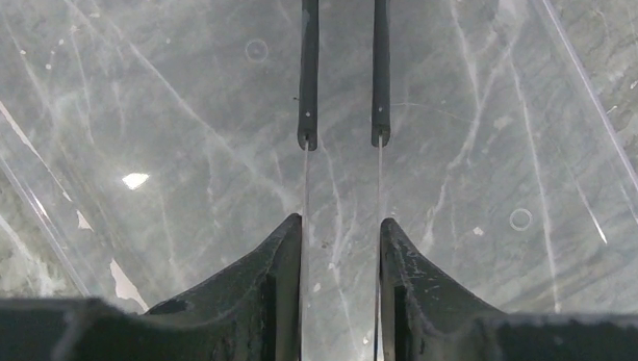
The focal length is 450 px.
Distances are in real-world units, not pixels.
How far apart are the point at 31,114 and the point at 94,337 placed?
228mm

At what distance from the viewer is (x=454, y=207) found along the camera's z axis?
8.46 inches

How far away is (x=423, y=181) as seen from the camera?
215 mm

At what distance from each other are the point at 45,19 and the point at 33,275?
0.125 m

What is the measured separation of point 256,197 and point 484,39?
132 mm

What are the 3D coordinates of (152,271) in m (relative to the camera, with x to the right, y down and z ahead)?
(-0.082, 0.045, 0.233)

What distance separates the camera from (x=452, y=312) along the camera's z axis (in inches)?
2.81

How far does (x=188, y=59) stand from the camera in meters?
0.217

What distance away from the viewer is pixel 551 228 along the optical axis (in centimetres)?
21.2

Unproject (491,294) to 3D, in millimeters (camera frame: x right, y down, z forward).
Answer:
(87, 58, 219)

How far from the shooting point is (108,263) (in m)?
0.234

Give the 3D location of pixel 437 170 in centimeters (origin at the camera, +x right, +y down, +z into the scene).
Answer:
(5.8, -0.5, 21.3)

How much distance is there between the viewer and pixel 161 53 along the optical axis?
8.57 inches

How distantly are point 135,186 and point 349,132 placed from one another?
0.352ft

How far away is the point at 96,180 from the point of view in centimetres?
22.9

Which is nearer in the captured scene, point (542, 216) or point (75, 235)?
point (542, 216)

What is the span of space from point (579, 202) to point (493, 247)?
4.7 cm

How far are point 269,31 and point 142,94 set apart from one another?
68 millimetres

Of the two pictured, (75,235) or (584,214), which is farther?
(75,235)

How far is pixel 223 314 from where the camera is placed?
0.072 metres

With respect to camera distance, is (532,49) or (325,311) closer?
(532,49)
